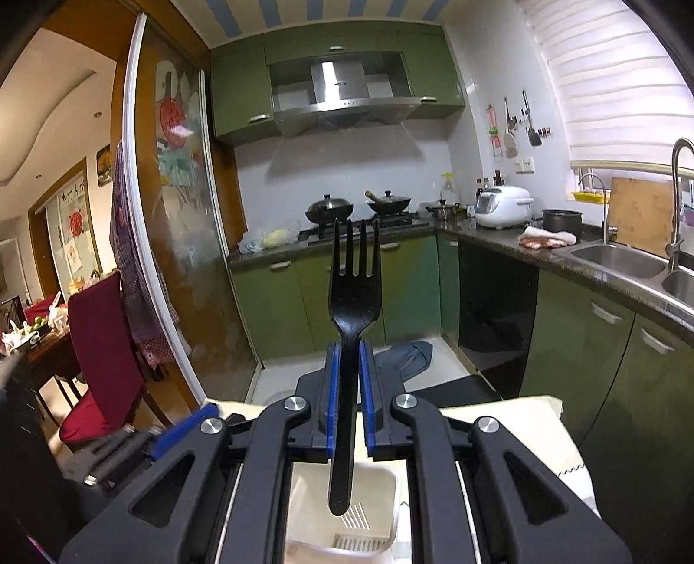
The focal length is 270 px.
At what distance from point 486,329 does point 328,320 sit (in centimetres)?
95.5

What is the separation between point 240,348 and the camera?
1.54m

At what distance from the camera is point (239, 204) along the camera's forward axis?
1.88 m

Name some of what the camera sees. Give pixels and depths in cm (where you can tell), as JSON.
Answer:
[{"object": "black plastic fork", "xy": [353, 300], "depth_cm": 14.3}, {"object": "cream tablecloth", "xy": [538, 430], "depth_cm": 25.7}, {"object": "red chair", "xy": [99, 347]}, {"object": "cream slotted utensil holder", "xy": [381, 490], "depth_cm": 12.7}]

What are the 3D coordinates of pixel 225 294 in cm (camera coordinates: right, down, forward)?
(-70.7, 4.6, 147.3)

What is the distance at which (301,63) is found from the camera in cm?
136.9

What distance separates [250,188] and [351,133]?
0.90m

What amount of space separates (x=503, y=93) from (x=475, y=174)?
0.67m

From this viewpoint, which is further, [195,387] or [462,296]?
[462,296]

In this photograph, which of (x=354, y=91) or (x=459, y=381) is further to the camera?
(x=354, y=91)

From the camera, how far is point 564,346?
61.0 centimetres

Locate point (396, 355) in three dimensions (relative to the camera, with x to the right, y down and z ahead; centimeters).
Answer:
(34.6, 45.3, 172.0)

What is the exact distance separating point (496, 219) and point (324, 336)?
49.13 inches

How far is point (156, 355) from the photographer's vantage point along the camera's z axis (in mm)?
1028

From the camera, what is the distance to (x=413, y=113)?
167.3cm

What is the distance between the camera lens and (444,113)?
1.66 m

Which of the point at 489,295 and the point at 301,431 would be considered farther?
the point at 489,295

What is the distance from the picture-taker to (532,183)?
1.19 metres
